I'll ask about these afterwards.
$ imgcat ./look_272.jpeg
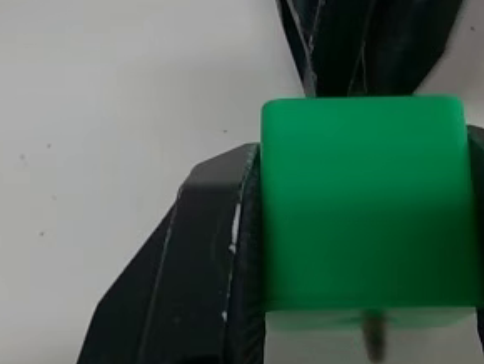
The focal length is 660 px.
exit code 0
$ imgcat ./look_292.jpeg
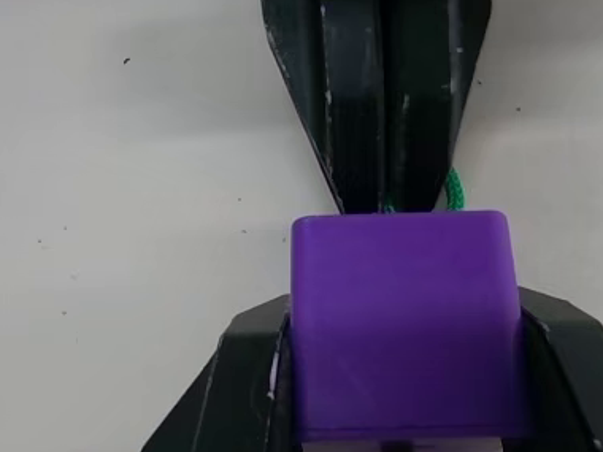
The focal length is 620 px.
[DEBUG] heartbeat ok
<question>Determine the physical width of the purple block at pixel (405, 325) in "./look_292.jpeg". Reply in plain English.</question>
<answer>In reality, the purple block at pixel (405, 325) in "./look_292.jpeg" is 29 millimetres wide.</answer>
